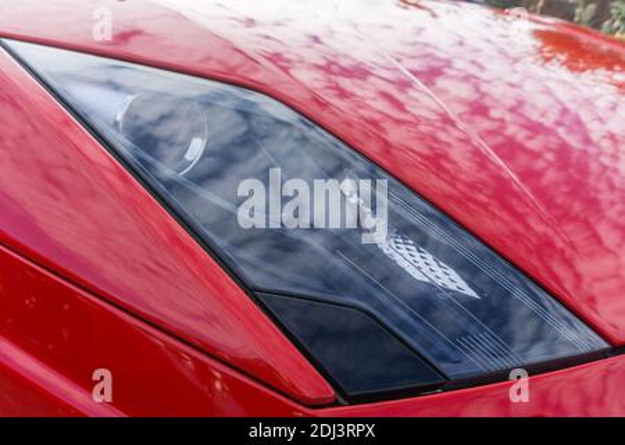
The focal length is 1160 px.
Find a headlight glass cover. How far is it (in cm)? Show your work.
Location: (317, 266)
Opposite edges: (4, 41), (529, 366)
Size in pixels = sqrt((529 - 4)**2 + (366 - 41)**2) = 617 px
Actual size ~ 56.0 cm
Depth = focal length * actual size / size in pixels = 1160 * 56.0 / 617 = 105.3 cm
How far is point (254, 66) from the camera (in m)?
1.19
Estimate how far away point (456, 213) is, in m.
1.10
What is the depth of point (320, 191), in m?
1.09
